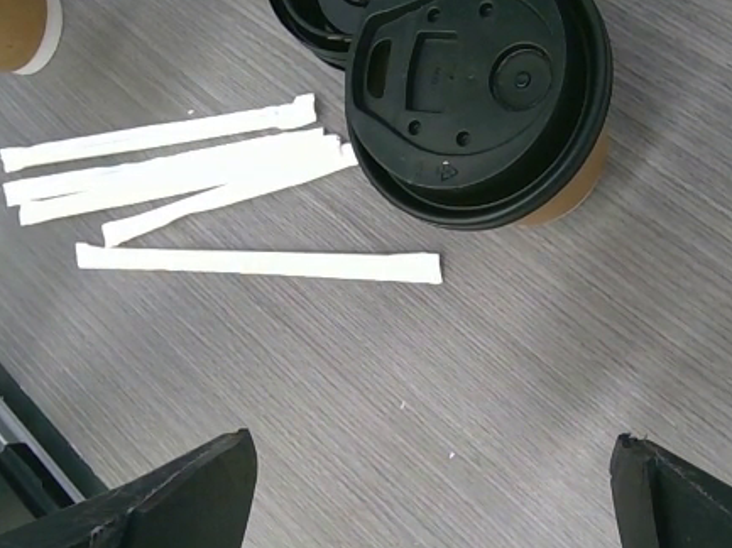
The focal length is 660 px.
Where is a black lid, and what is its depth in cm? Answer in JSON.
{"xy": [479, 82], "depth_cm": 19.8}
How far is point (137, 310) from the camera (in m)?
0.390
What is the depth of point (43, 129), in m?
0.410
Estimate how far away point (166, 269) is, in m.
0.379
